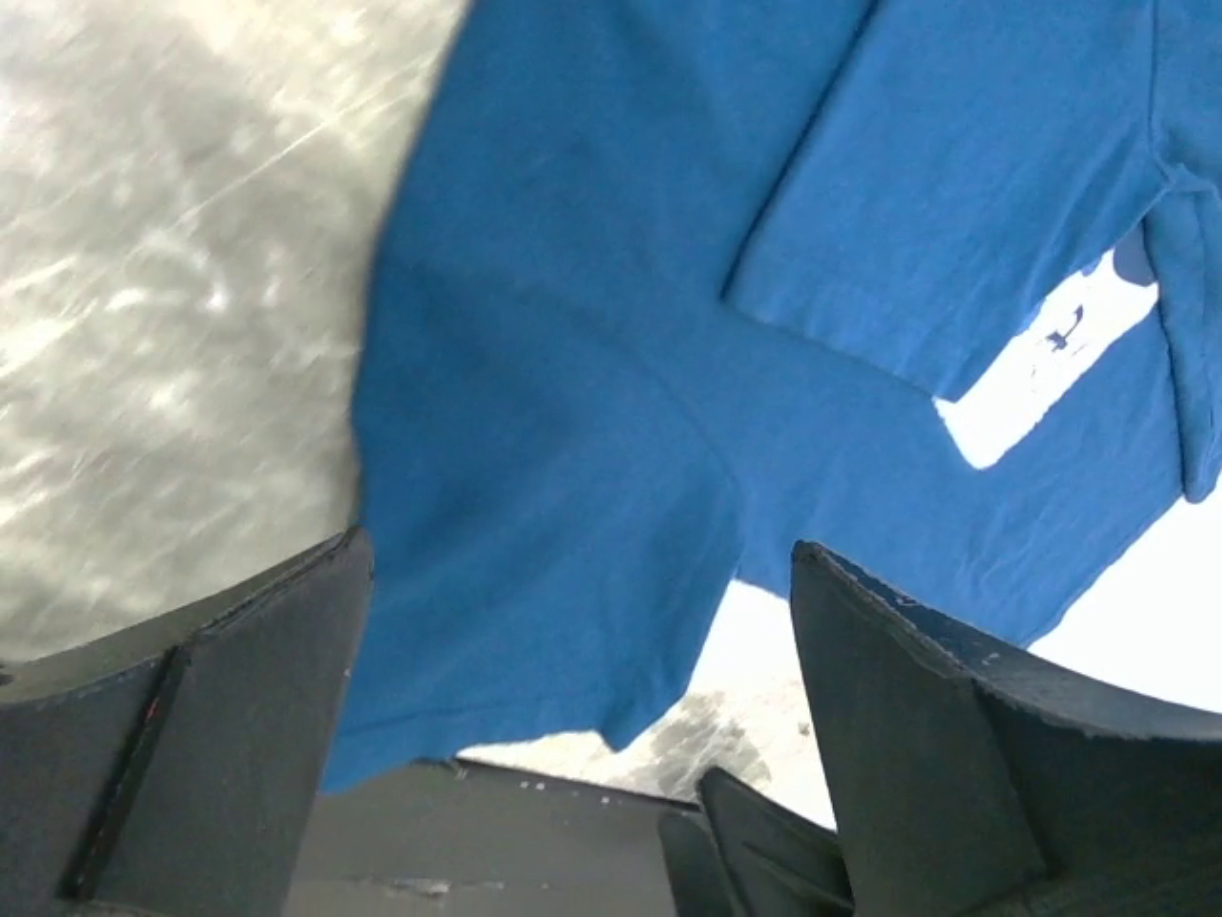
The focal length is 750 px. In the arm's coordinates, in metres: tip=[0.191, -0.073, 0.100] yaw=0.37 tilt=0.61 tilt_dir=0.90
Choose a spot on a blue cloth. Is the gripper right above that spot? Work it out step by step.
Blue cloth: at (715, 249)
Where the gripper would land: (430, 374)
Error right in the image: about 0.097 m
Error up in the image: about 0.021 m
Image right, in the arm's axes = (cos(yaw), sin(yaw)) = (cos(0.37), sin(0.37)) = (0.932, 0.362)
Image up, in the arm's axes = (-sin(yaw), cos(yaw)) = (-0.362, 0.932)
Move = error right * image right + error up * image up = 0.097 * (0.932, 0.362) + 0.021 * (-0.362, 0.932) = (0.083, 0.055) m
New position = tip + move = (0.191, -0.073) + (0.083, 0.055) = (0.274, -0.018) m
Length of the move = sqrt(0.083^2 + 0.055^2) = 0.100 m
Lined up (within 0.02 m)? 0.100 >= 0.02, so no
